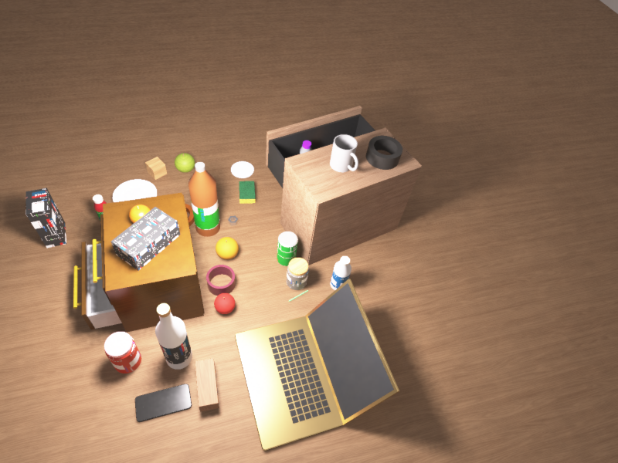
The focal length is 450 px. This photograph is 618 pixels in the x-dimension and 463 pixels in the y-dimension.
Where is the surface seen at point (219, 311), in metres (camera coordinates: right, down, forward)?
(-0.278, 0.249, 1.401)

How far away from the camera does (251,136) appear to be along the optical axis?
6.448 ft

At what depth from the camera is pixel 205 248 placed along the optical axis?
1.58 metres

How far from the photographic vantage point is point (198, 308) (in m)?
1.38

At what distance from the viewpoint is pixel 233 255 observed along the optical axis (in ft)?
5.01

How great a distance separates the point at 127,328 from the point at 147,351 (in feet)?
0.31

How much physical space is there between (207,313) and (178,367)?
193 millimetres

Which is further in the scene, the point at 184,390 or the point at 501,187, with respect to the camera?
the point at 501,187

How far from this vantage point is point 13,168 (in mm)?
1724

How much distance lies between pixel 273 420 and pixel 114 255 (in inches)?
24.86

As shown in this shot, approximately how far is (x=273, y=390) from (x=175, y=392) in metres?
0.28

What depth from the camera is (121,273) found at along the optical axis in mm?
1210

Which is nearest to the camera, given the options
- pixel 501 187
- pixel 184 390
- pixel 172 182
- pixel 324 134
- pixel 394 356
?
pixel 184 390

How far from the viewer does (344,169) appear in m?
1.40

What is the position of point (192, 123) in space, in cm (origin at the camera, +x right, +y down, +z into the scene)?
(-51.4, -48.0, 198.5)

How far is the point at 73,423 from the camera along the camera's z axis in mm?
1199

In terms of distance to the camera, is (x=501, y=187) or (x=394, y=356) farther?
(x=501, y=187)

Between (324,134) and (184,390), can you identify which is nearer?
(184,390)

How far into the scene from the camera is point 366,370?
1.23 meters

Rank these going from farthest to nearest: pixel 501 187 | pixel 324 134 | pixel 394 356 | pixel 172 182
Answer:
pixel 501 187 → pixel 172 182 → pixel 324 134 → pixel 394 356

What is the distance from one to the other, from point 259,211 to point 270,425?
2.564 ft

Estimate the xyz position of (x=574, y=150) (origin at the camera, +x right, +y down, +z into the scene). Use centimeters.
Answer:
(125.7, -38.6, 212.7)

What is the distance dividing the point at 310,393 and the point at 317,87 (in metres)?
1.51
